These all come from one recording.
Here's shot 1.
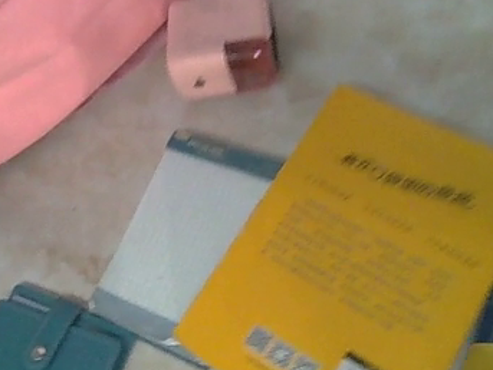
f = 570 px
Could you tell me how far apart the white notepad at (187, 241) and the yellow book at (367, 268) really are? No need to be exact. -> 5 inches.
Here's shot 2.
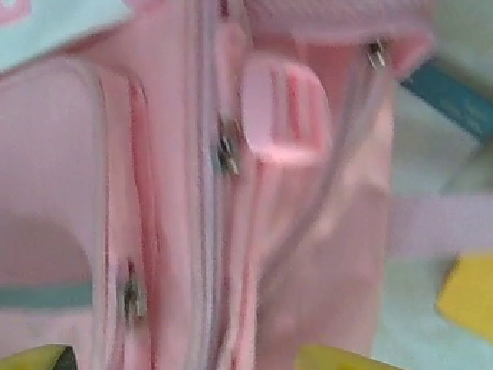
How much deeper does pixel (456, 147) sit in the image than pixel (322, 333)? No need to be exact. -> 3 inches.
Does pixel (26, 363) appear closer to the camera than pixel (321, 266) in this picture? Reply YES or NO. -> YES.
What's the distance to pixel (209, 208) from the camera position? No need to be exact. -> 7 inches.
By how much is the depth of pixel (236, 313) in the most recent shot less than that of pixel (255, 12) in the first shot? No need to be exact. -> 9 inches.
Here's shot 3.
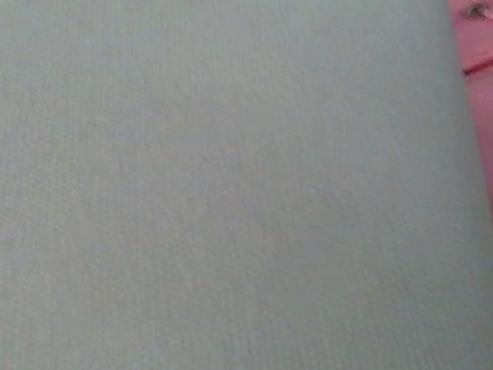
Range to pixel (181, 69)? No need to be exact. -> 3 inches.
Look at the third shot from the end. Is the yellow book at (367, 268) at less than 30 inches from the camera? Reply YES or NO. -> YES.
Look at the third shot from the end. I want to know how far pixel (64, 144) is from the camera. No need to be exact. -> 18 inches.
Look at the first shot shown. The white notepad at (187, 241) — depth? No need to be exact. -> 15 inches.
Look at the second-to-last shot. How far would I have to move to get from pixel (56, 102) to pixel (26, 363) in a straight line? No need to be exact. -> 6 inches.
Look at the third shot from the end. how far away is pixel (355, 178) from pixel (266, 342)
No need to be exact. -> 5 inches.
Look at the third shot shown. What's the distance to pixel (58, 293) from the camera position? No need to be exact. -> 2 inches.
